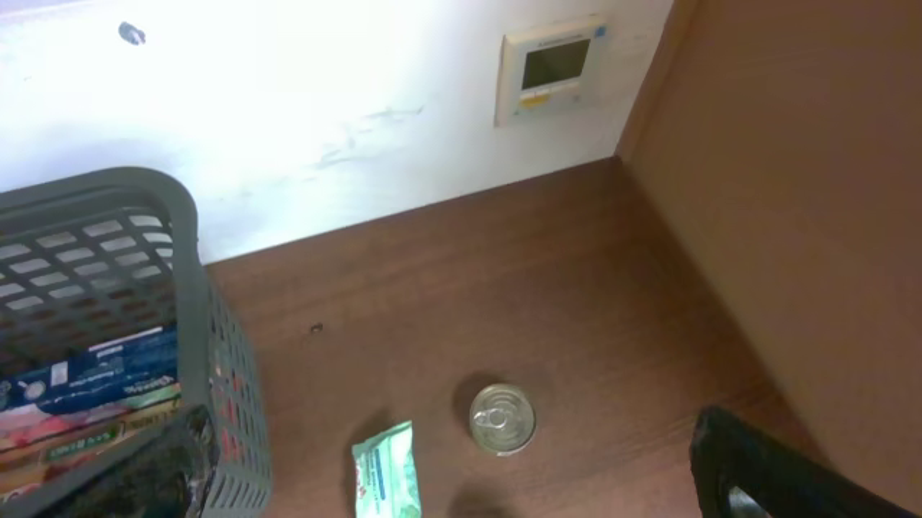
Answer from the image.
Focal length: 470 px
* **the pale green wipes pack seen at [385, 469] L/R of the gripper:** Left.
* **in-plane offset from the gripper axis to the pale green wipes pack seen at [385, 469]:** Left 0.08 m and down 0.33 m.
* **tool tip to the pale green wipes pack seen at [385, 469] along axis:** 0.28 m.
